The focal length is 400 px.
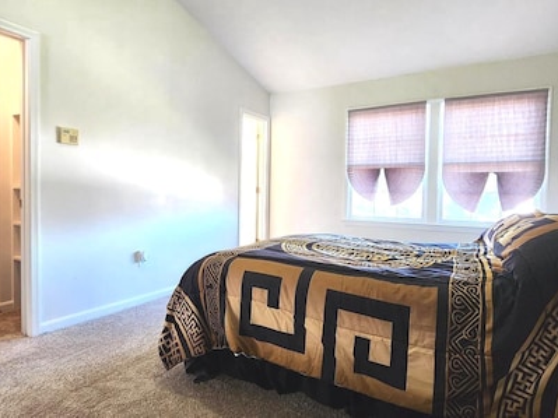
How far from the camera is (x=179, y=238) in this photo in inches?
151

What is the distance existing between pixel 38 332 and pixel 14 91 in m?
1.87

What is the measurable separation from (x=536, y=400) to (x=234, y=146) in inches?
142

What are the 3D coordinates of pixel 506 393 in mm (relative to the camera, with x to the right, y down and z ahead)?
(764, 623, 1402)

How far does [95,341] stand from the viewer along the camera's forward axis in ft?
8.41

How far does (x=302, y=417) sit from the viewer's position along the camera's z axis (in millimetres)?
1772

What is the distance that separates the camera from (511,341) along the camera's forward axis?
4.60 feet

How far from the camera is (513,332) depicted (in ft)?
4.59

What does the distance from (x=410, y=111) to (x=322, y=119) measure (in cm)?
99

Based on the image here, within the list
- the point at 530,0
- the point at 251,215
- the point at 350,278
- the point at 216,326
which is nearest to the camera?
the point at 350,278

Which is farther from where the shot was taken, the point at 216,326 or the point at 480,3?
the point at 480,3

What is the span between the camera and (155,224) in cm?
355

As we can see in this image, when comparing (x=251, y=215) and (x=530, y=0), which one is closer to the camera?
(x=530, y=0)

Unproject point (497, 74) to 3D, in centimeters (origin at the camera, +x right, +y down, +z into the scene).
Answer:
(202, -125, 387)

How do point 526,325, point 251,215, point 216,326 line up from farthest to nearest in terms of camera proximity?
point 251,215 → point 216,326 → point 526,325

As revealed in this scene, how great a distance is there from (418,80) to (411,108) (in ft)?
0.93

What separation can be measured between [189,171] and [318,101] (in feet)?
6.05

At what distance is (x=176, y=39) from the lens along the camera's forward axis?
3.66 m

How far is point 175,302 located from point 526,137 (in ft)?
11.3

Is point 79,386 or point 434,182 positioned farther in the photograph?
point 434,182

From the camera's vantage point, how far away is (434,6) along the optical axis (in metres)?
3.30

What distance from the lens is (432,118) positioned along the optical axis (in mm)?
4167

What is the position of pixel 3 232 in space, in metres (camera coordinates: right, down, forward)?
(-2.28, 0.20, 3.18)
